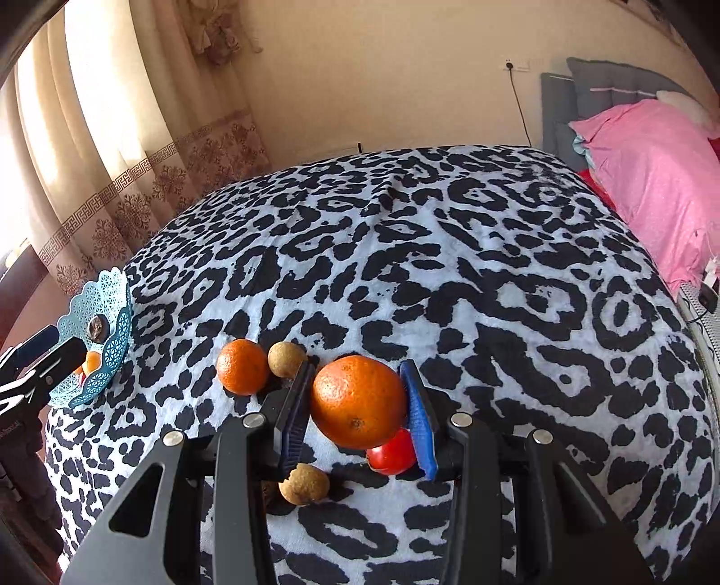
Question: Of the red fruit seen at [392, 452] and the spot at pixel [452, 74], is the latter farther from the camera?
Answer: yes

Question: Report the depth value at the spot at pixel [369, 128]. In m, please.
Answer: Its depth is about 1.358 m.

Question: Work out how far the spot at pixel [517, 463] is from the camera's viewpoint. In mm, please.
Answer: It's roughly 61 mm from the lens.

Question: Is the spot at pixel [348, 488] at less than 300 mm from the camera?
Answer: yes

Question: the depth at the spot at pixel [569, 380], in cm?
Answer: That's 13.5 cm.

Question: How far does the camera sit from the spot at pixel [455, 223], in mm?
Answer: Depth: 256 mm.

